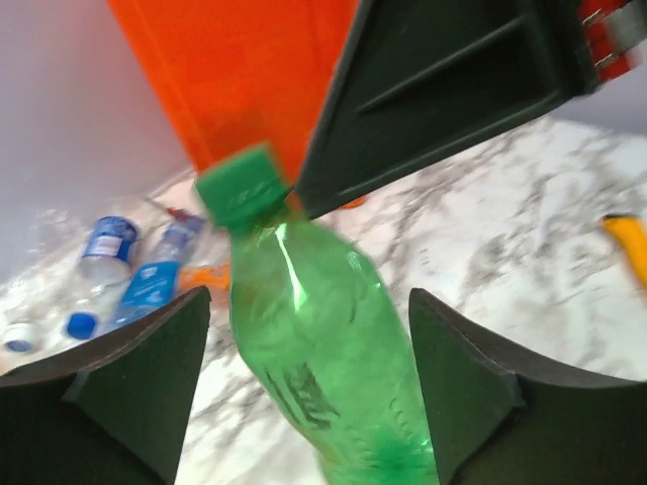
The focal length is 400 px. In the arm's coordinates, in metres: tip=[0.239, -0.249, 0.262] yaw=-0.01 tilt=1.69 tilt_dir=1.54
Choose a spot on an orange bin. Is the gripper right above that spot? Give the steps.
Orange bin: at (239, 71)
Where the gripper would land: below the picture
Error right in the picture ~ -0.090 m
Error up in the picture ~ 0.339 m
Picture right, in the arm's axes = (cos(yaw), sin(yaw)) = (cos(-0.01), sin(-0.01)) = (1.000, -0.010)
Picture up, in the arm's axes = (-sin(yaw), cos(yaw)) = (0.010, 1.000)
Move = error right * picture right + error up * picture up = -0.090 * (1.000, -0.010) + 0.339 * (0.010, 1.000) = (-0.087, 0.340) m
Goal = tip + move = (0.239, -0.249) + (-0.087, 0.340) = (0.152, 0.091) m
Distance to move = sqrt((-0.087)**2 + 0.340**2) = 0.351 m
Lined up (within 0.02 m)? 0.351 >= 0.02, so no
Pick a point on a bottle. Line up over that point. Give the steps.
Bottle: at (152, 288)
Where the gripper would land: below the picture
Error right in the picture ~ -0.220 m
Error up in the picture ~ 0.197 m
Picture right, in the arm's axes = (cos(yaw), sin(yaw)) = (cos(-0.01), sin(-0.01)) = (1.000, -0.010)
Picture up, in the arm's axes = (-sin(yaw), cos(yaw)) = (0.010, 1.000)
Move = error right * picture right + error up * picture up = -0.220 * (1.000, -0.010) + 0.197 * (0.010, 1.000) = (-0.218, 0.199) m
Goal = tip + move = (0.239, -0.249) + (-0.218, 0.199) = (0.021, -0.050) m
Distance to move = sqrt((-0.218)**2 + 0.199**2) = 0.295 m
Lined up before the move (within 0.02 m)? 0.295 >= 0.02, so no
